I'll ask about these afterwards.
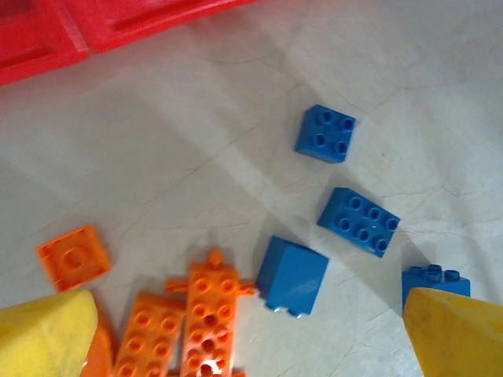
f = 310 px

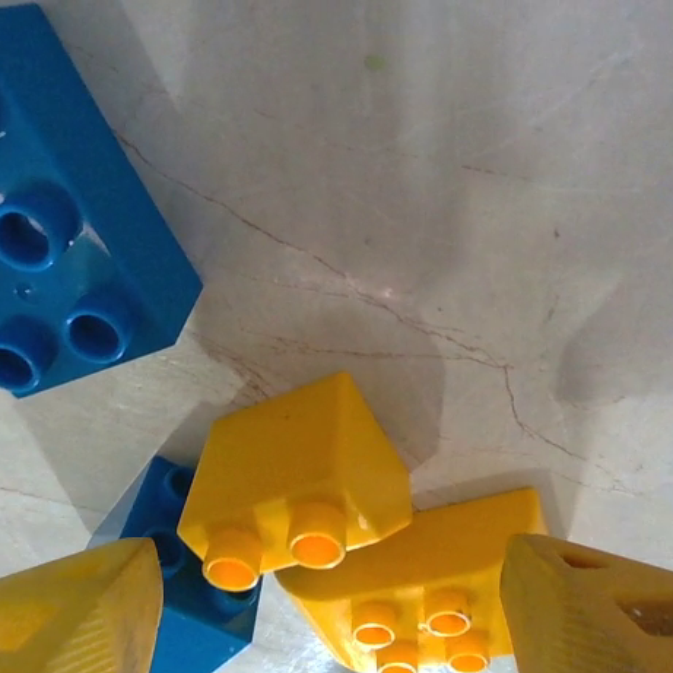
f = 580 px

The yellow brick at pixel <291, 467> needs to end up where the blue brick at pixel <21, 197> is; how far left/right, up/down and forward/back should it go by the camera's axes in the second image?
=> Left 0.033 m, up 0.039 m, back 0.023 m
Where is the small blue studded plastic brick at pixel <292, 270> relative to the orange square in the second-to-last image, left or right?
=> Right
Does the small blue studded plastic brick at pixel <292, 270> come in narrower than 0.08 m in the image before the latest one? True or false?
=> True
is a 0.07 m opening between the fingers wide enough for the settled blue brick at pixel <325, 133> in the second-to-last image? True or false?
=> True
